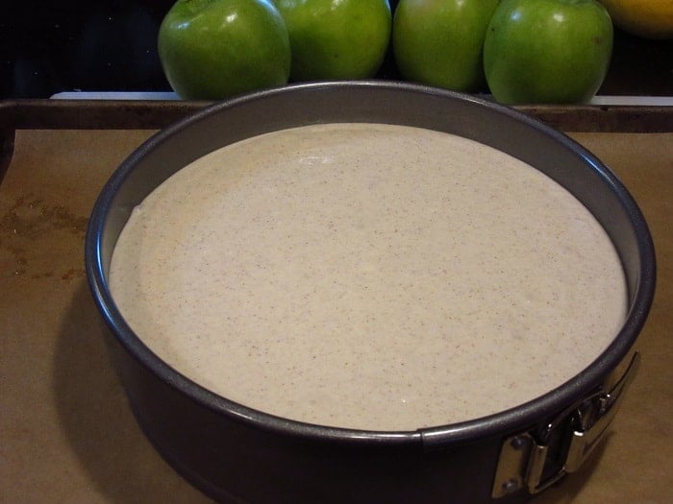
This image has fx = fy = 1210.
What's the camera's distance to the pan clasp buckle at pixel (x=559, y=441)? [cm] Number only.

45.8

